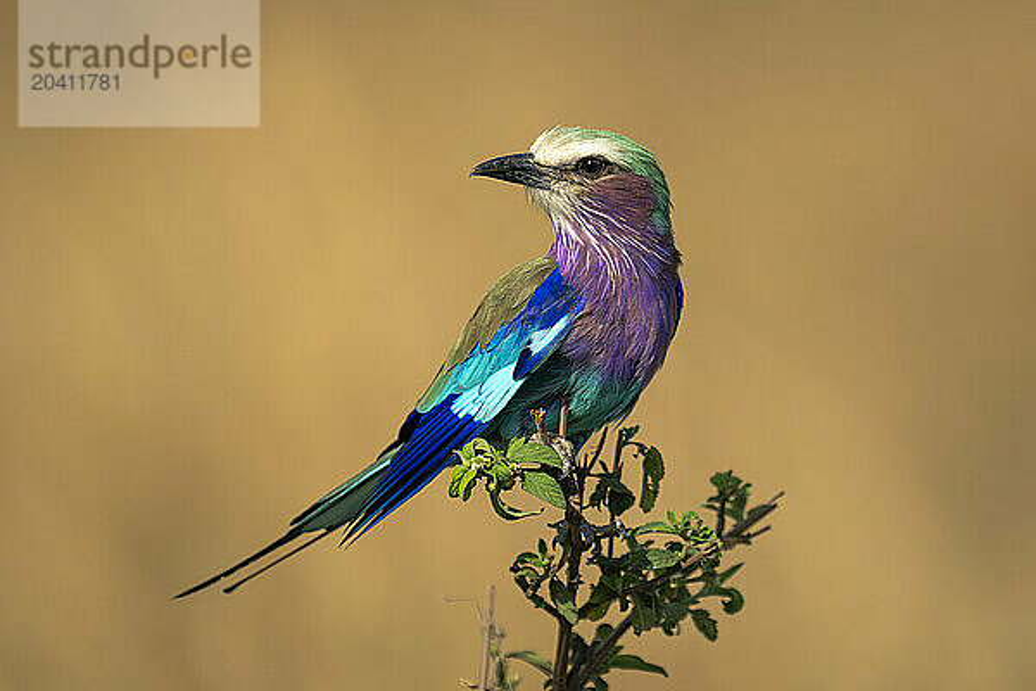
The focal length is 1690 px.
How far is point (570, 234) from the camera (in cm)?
77.4
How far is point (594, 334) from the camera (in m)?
0.762
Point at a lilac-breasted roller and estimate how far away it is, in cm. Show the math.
Position in the image: (536, 329)
Edges: (183, 595), (663, 177)
Size in pixels = √((663 - 183)² + (595 - 177)²) = 636 px
True size ≈ 29.0 cm
Depth = focal length × true size / size in pixels = 1690 × 29.0 / 636 = 77.1 cm
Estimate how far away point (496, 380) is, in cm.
76.0
